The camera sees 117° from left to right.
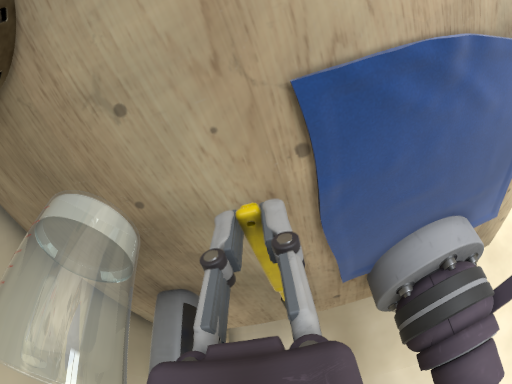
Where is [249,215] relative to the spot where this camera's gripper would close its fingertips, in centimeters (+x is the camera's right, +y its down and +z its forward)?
(-0.1, -0.9, 0.1)

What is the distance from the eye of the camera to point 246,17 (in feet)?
0.350

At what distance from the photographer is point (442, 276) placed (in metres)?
0.210

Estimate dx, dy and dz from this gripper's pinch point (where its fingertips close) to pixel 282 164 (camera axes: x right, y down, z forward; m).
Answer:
(0.020, -0.040, 0.044)

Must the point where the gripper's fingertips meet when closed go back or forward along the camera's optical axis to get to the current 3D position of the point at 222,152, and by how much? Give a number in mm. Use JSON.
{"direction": "forward", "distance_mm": 34}

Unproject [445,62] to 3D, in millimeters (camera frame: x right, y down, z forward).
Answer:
(124, -85, 115)

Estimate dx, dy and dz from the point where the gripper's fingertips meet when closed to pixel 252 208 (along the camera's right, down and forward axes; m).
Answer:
(0.000, -0.013, 0.002)

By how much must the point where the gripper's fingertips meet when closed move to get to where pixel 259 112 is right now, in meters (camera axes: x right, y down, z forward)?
(0.004, -0.069, 0.017)

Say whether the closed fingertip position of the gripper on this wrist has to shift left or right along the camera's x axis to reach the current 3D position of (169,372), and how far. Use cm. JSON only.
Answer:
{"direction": "left", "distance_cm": 2.0}

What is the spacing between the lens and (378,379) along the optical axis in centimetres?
45.7

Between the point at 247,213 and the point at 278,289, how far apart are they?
0.099 m

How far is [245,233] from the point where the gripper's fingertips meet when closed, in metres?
0.012

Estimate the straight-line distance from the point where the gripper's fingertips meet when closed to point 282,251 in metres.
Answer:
0.033

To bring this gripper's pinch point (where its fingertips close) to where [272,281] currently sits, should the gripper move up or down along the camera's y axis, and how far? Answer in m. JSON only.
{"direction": "down", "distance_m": 0.048}

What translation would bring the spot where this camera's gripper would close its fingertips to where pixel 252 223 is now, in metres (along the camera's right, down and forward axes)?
(0.000, -0.004, 0.008)

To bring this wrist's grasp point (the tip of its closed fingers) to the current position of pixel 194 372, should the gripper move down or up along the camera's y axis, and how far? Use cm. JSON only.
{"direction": "down", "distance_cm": 2.2}

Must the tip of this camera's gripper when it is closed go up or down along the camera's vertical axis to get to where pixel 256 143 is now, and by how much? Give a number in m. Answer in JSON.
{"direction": "up", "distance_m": 0.052}

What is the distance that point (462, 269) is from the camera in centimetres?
20.3
